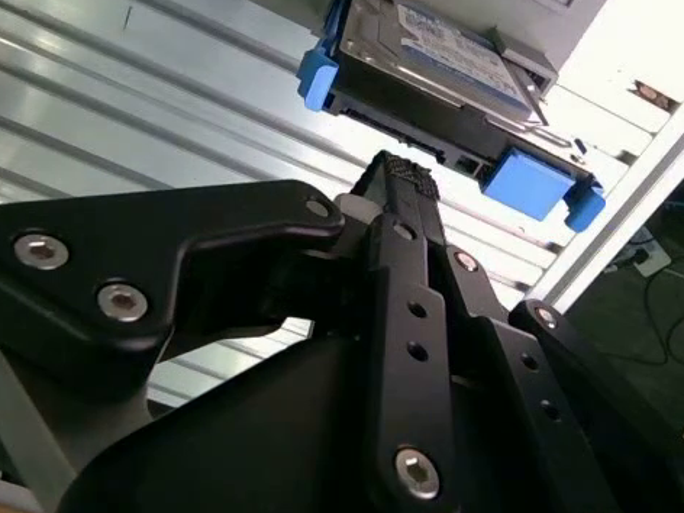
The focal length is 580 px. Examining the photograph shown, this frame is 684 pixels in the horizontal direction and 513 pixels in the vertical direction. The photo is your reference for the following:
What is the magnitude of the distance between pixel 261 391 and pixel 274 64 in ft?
0.988

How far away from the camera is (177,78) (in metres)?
0.354

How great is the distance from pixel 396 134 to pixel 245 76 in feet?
0.601

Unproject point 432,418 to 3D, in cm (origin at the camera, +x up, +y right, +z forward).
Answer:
(-2.0, 1.1, 7.3)

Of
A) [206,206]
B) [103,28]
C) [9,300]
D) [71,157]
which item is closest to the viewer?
[9,300]

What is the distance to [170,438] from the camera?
0.065 meters

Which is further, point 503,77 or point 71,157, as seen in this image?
point 71,157

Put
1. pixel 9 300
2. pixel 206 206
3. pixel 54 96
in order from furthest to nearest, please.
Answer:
pixel 54 96, pixel 206 206, pixel 9 300

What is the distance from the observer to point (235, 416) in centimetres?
7.2

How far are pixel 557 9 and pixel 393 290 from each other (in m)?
0.266

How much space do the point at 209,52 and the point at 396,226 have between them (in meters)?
0.267

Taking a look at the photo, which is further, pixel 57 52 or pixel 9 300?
pixel 57 52

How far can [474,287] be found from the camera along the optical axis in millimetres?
117

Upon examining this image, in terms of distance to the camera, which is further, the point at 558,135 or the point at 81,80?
the point at 81,80

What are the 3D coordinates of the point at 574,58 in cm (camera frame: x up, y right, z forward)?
(11.7, 13.8, 32.9)

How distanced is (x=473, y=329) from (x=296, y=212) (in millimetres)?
38

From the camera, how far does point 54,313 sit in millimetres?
67

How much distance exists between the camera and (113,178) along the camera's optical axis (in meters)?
0.400

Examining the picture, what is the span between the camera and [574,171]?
0.200 metres

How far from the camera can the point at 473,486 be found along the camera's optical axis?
0.246 feet

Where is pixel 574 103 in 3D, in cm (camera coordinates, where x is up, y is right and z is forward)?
(9.4, 14.4, 34.5)

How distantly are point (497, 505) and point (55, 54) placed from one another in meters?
0.373

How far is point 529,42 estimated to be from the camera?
316 mm
